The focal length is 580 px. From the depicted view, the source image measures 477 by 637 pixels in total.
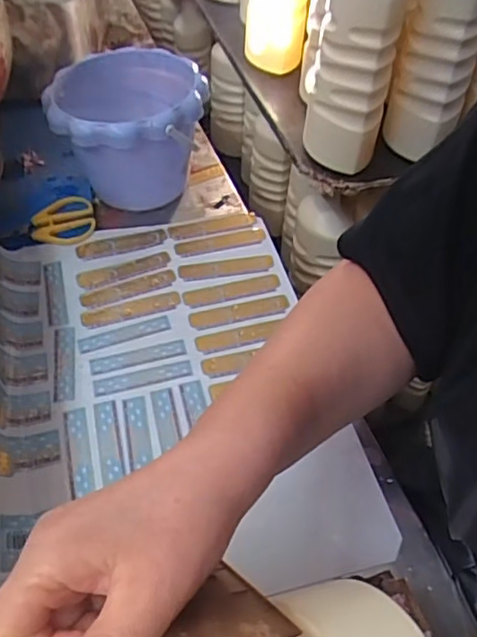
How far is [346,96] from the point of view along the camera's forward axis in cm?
58.9

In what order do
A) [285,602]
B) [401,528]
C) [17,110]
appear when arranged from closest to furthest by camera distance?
[285,602]
[401,528]
[17,110]

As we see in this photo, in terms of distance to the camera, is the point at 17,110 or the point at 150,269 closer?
the point at 150,269

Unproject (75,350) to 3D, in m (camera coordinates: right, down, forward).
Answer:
(-0.147, 0.030, 0.521)

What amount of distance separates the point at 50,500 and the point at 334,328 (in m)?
0.249

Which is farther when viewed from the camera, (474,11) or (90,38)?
(90,38)

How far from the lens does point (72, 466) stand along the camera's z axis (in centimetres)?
43.8

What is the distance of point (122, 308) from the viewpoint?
0.553 meters

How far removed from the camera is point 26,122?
2.504 ft

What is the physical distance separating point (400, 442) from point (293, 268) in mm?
417

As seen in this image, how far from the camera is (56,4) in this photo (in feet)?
2.279

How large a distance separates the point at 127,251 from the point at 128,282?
49mm

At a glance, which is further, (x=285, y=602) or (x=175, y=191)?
(x=175, y=191)

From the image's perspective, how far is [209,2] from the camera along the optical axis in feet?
3.240

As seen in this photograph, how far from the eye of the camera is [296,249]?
0.781 meters

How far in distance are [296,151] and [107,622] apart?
57.4cm

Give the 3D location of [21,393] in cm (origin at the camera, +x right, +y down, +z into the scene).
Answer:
(-18.4, 6.4, 48.8)

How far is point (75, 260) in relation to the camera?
596 millimetres

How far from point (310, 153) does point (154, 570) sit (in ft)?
1.763

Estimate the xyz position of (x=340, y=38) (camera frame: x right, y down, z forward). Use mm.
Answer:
(94, -254, 572)

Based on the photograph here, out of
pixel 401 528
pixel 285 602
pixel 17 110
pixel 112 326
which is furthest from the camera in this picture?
pixel 17 110

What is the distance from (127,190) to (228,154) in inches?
22.41

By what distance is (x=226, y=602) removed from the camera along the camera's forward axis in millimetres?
228
